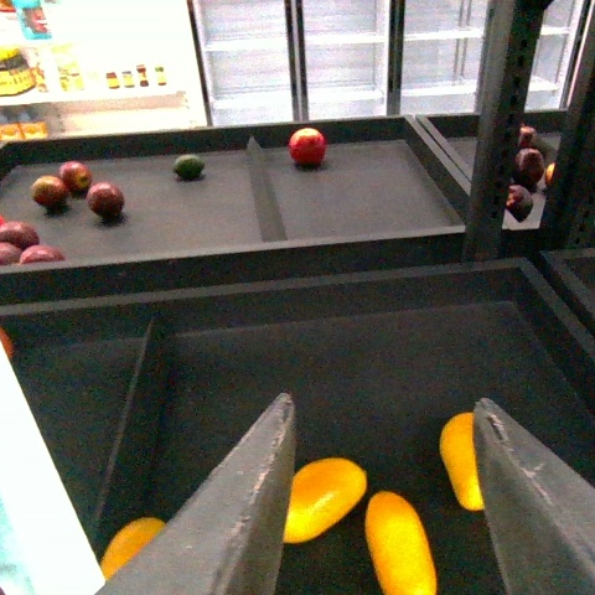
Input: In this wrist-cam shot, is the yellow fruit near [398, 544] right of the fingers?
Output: Yes
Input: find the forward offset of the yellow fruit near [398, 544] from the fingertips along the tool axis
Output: 215mm
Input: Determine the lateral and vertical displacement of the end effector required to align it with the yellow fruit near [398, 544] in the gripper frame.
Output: Right: 47mm, down: 365mm
